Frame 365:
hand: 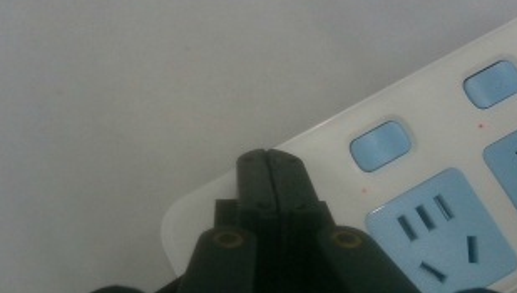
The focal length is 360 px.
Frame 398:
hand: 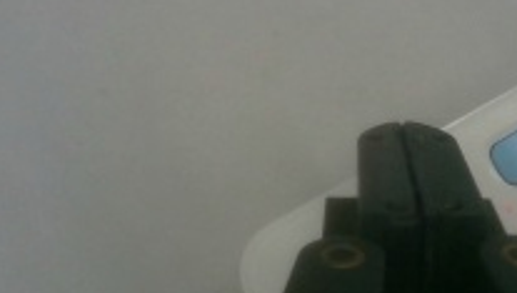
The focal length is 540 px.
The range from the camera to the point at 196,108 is 7 inches.
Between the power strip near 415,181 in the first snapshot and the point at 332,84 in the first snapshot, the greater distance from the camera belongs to the point at 332,84 in the first snapshot.
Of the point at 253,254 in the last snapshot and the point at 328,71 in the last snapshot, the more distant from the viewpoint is the point at 328,71 in the last snapshot.
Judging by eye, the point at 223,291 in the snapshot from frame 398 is 6 inches from the camera.
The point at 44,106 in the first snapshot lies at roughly 6 inches from the camera.
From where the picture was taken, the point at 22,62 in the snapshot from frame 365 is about 6 inches away.
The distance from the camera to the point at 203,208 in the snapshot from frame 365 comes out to 4 inches.
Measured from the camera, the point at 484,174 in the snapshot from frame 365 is 5 inches away.
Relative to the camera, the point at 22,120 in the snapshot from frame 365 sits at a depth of 6 inches.
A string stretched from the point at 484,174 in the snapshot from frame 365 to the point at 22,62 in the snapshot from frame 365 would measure 7 inches.
